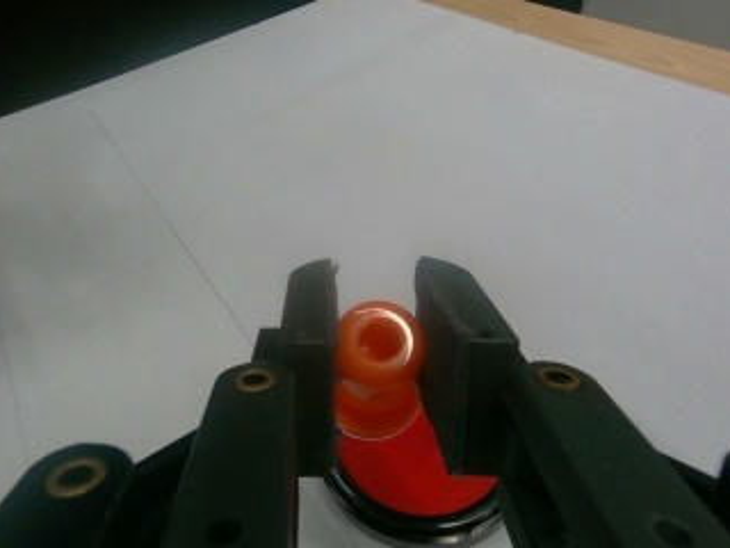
What is the distance between the camera and the small orange nozzle seen at (375, 343)? Report lengths in inches. Use a full sentence. The camera depth at the small orange nozzle seen at (375, 343) is 3.8 in.
How far from the camera would you say the spot at (448, 361) is? Report lengths in inches. Use a full sentence. In this image, the depth of the spot at (448, 361) is roughly 3.2 in.
What depth would a depth sensor at the camera report for the spot at (288, 133)? Report lengths in inches. Use a full sentence. In this image, the depth of the spot at (288, 133) is roughly 12.2 in.
How far off is the small orange nozzle seen at (375, 343) from the spot at (468, 165)? Report lengths in inches. Use a full sentence. The Euclidean distance from the spot at (468, 165) to the small orange nozzle seen at (375, 343) measures 7.7 in.
Is the spot at (557, 432) or is the spot at (466, 254) the farther one from the camera? Use a full sentence. Depth comparison of the spot at (557, 432) and the spot at (466, 254): the farther is the spot at (466, 254).
Guess how far the spot at (507, 476) is from the lens. Report lengths in inches. Use a full sentence. The camera sees the spot at (507, 476) at a depth of 3.1 in.
